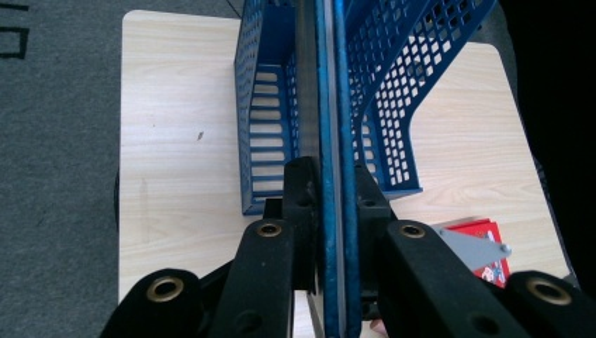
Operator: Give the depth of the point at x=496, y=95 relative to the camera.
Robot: It's 67.5 cm away.
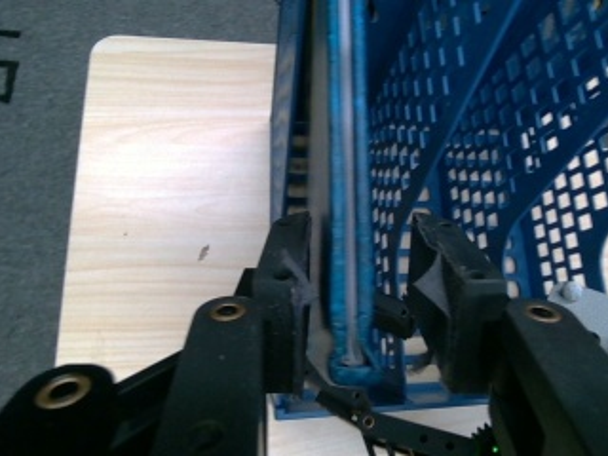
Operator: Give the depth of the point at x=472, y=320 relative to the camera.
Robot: It's 7.3 cm away.
